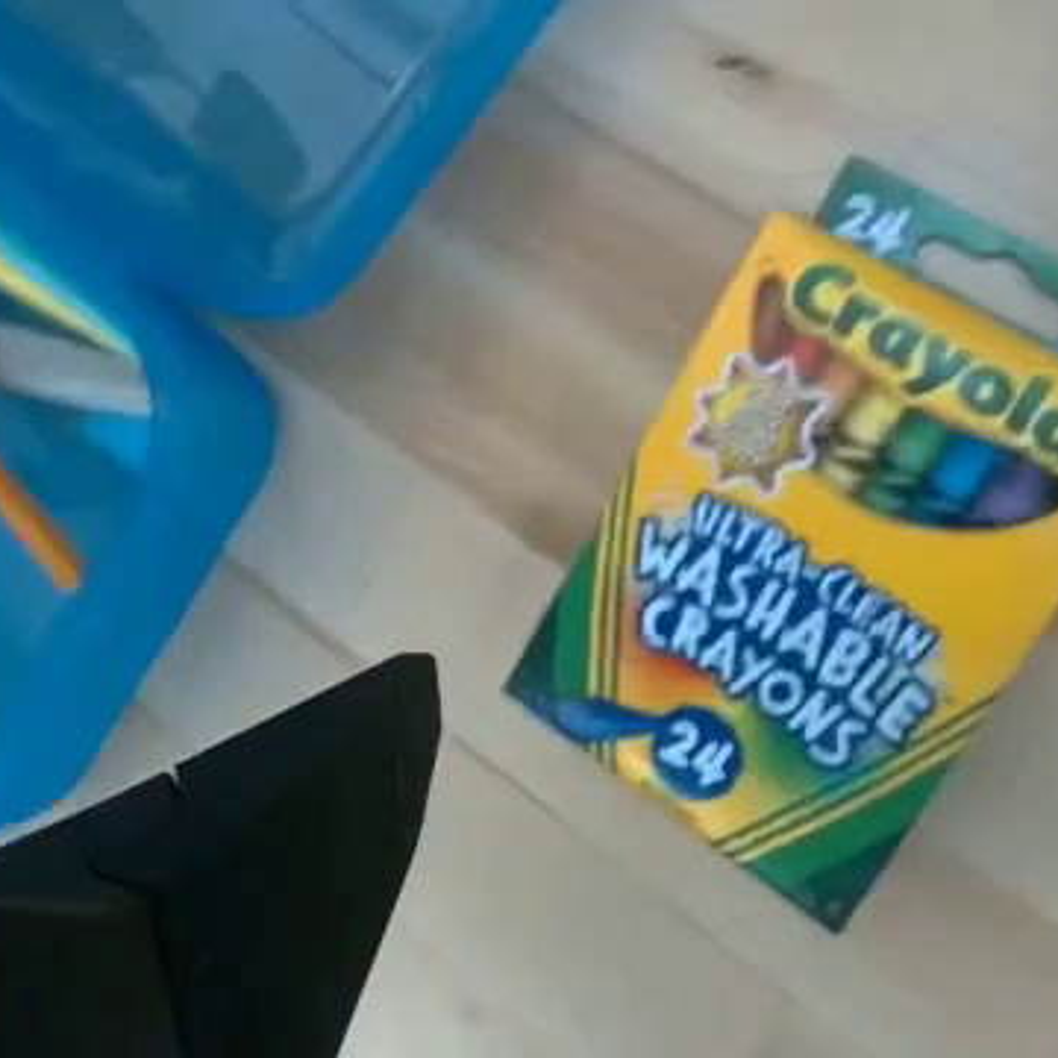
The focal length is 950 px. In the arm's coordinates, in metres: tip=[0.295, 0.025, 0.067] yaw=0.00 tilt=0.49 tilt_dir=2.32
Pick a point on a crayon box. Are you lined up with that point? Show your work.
Crayon box: at (856, 530)
Going straight down, the gripper lands at: (836, 646)
Gap right in the picture: about 0.003 m
Gap up in the picture: about 0.018 m
Picture right, in the arm's axes = (cos(yaw), sin(yaw)) = (cos(0.00), sin(0.00)) = (1.000, 0.000)
Picture up, in the arm's axes = (-sin(yaw), cos(yaw)) = (0.000, 1.000)
Move = gap right * picture right + gap up * picture up = 0.003 * (1.000, 0.000) + 0.018 * (0.000, 1.000) = (0.003, 0.018) m
New position = tip + move = (0.295, 0.025) + (0.003, 0.018) = (0.298, 0.043) m
Length of the move = sqrt(0.003^2 + 0.018^2) = 0.018 m
Lined up (within 0.02 m)? 0.018 < 0.02, so yes
